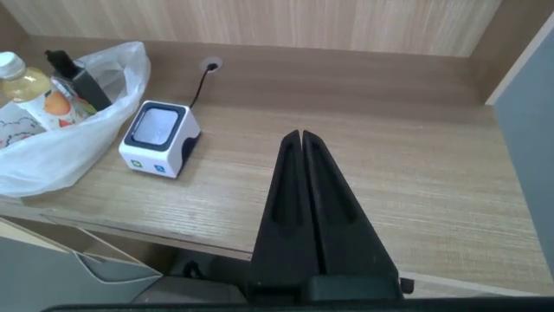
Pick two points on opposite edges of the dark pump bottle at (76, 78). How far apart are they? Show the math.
True size ≈ 4.8 cm
Endpoints: (67, 88), (85, 70)
Apparent size = √((85 − 67)² + (88 − 70)²) = 25 px
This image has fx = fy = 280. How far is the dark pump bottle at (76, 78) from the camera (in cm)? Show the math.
Depth = focal length × true size / apparent size = 280 × 4.8 / 25 = 53.8 cm
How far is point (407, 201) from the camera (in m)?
0.413
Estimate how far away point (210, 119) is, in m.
0.539
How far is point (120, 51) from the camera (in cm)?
58.7
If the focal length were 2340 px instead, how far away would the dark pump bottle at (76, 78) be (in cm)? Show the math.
Depth = focal length × true size / apparent size = 2340 × 4.8 / 25 = 449.3 cm
